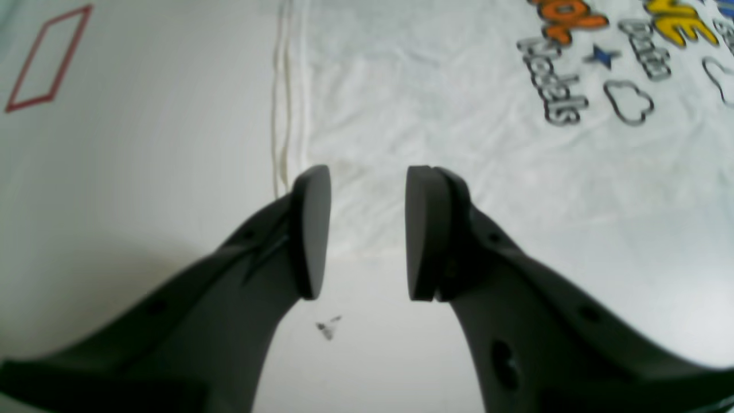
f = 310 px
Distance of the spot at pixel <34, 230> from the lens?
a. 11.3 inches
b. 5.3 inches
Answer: a
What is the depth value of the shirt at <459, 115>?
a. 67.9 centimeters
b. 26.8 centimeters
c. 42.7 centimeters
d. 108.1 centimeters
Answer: b
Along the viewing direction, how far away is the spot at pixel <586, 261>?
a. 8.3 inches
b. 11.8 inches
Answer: a
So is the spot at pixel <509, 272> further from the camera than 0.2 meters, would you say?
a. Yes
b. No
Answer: b
